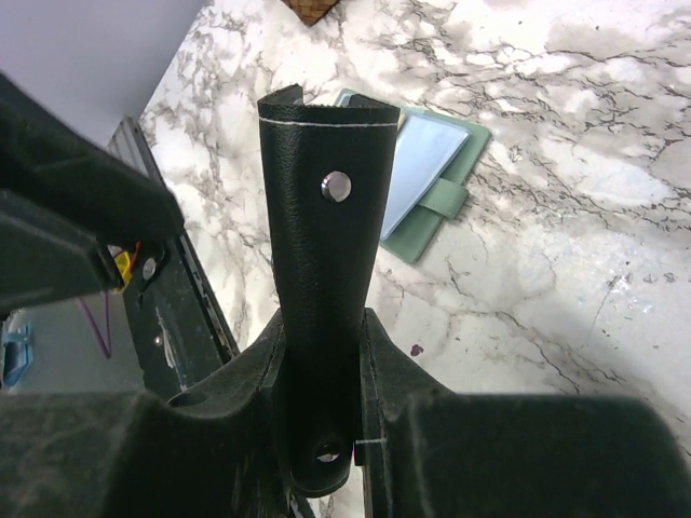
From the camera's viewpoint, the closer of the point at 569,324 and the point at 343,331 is the point at 343,331.
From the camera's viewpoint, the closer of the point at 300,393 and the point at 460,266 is the point at 300,393.
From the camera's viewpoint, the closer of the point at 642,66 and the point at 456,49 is the point at 642,66.
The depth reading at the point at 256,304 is 40 centimeters.
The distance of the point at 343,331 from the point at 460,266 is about 19 centimeters.
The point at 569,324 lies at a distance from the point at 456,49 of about 22 centimeters.
